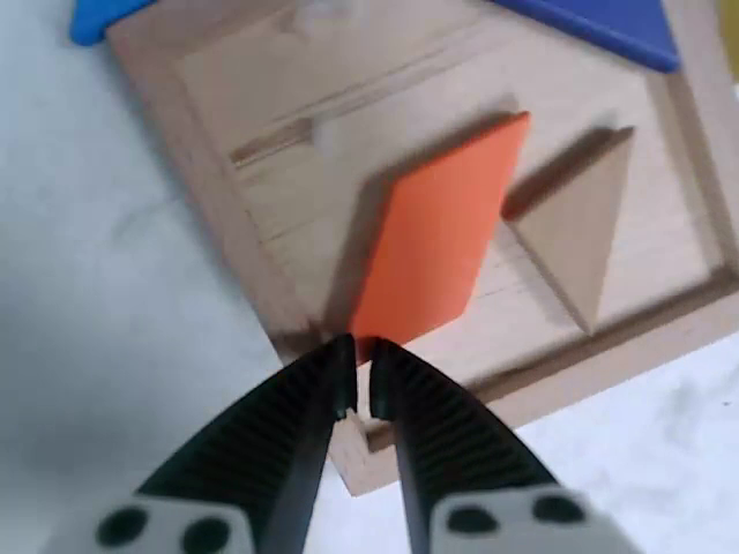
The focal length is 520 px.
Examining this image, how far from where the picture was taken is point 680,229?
0.128 m

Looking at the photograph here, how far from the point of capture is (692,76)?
0.385 feet

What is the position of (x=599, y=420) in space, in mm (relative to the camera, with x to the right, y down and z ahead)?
(65, 41, 144)

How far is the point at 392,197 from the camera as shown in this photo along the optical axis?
12.3cm

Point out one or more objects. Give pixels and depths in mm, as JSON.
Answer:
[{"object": "wood-coloured triangle", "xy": [577, 237], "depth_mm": 125}]

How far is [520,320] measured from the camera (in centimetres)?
13.3

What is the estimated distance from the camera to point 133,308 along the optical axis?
0.131m

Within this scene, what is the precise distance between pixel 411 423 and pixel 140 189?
0.273 feet

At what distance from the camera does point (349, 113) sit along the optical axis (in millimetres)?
122

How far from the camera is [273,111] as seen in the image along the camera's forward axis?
12.0 centimetres

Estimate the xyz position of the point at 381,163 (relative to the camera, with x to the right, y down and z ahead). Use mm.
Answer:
(4, -25, 125)

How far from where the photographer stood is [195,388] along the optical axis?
137mm

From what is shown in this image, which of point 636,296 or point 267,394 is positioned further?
point 636,296

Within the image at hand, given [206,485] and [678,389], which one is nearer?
[206,485]

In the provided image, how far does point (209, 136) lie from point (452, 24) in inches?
2.37

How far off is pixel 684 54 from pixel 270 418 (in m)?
0.117

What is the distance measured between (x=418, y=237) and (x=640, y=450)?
89 mm
